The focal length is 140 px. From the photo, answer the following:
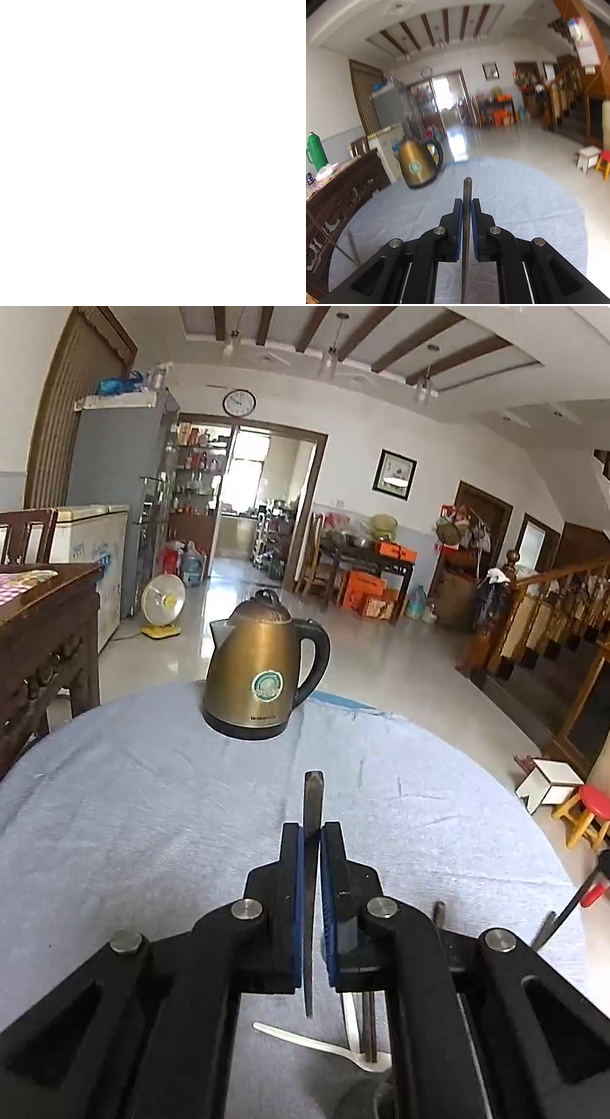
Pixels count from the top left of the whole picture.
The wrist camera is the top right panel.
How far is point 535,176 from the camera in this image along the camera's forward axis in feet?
1.57

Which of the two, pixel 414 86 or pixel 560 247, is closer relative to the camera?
pixel 560 247

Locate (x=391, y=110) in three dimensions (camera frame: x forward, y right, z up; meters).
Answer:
(2.861, -1.471, 0.936)

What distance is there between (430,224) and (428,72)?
4800mm

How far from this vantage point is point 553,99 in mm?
2444

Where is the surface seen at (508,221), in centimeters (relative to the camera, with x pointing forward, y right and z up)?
(34.0, 13.6, -18.7)

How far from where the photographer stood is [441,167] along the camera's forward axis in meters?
0.78

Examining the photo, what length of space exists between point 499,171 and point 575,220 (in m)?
0.38

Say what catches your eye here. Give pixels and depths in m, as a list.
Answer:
- kettle (418, 164): 0.649 m

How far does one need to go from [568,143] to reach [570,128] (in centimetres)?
35.9

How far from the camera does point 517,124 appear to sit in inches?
149.30

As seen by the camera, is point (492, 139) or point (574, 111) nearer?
point (574, 111)

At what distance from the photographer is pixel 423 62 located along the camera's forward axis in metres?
4.02

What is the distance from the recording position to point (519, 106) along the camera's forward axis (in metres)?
4.48

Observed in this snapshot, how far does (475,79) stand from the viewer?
14.056 feet

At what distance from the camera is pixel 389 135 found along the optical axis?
7.071ft

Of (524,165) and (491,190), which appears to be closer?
(491,190)

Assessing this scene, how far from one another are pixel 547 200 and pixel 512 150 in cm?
212.0
